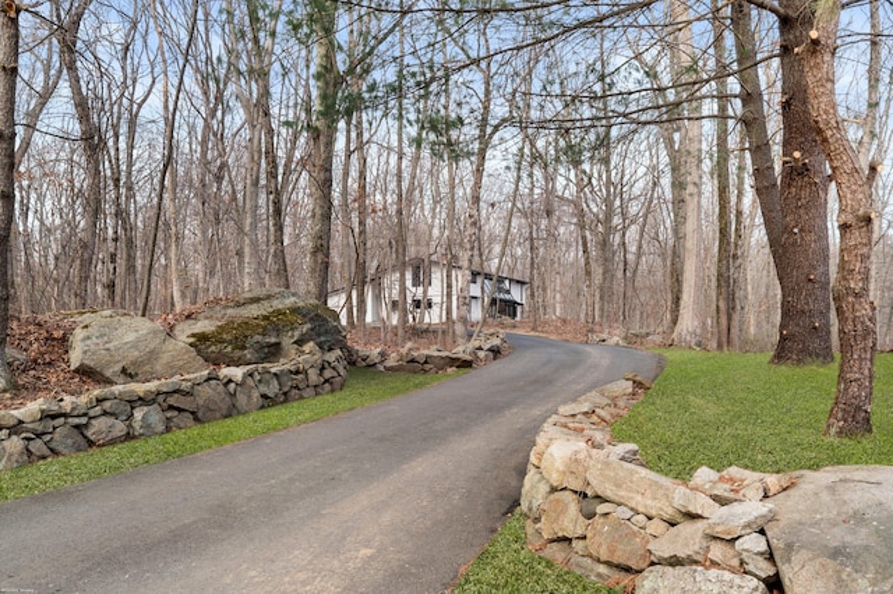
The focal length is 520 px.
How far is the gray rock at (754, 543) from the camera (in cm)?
277.7
